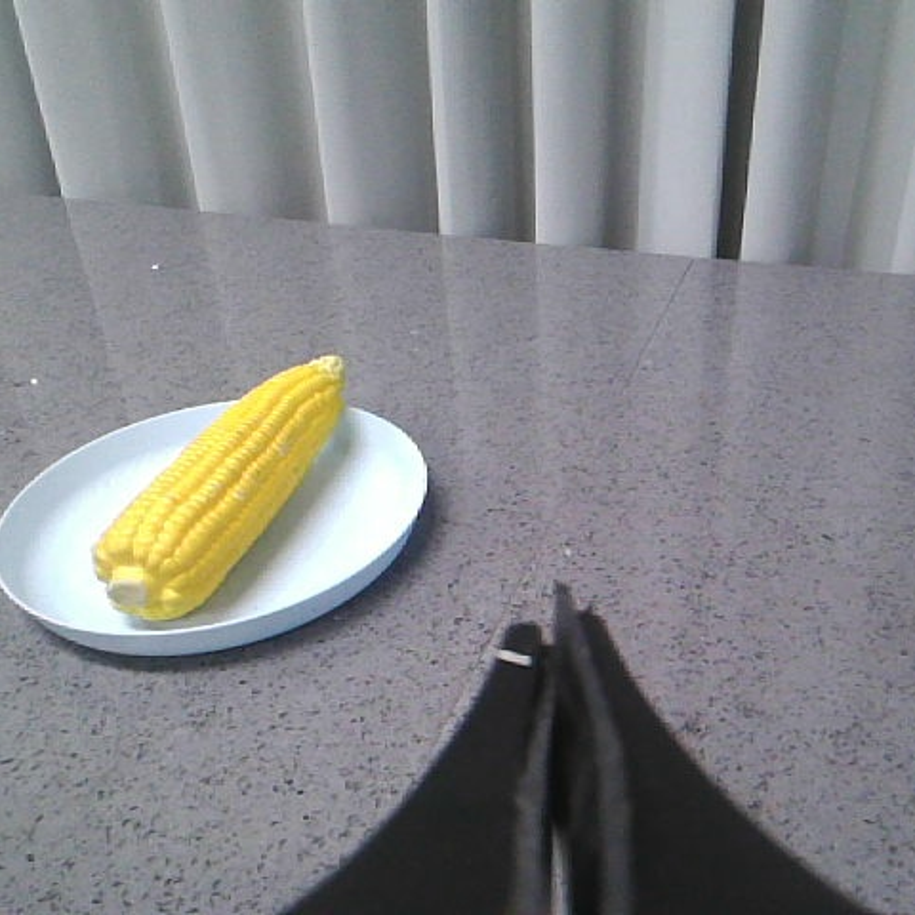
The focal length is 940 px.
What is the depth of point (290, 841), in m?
0.29
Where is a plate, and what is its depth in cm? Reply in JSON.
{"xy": [345, 523], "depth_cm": 43.4}
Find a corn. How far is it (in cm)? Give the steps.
Position in the image: (176, 542)
Edges: (190, 444), (268, 522)
Span in the image = √((268 − 190)² + (522 − 444)²) = 110 px
Real span ≈ 4.6 cm
Depth = focal length × real span / span in the image = 940 × 4.6 / 110 = 39.3 cm
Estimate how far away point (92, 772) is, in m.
0.32
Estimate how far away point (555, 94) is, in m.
0.74
